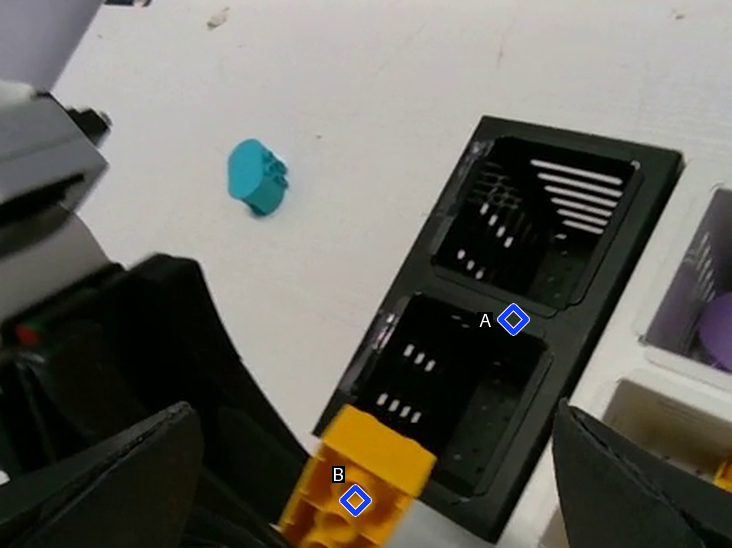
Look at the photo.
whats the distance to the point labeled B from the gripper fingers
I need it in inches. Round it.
2 inches
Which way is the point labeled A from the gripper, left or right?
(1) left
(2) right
(2)
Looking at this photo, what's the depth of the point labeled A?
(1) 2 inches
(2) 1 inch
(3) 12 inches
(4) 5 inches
(3)
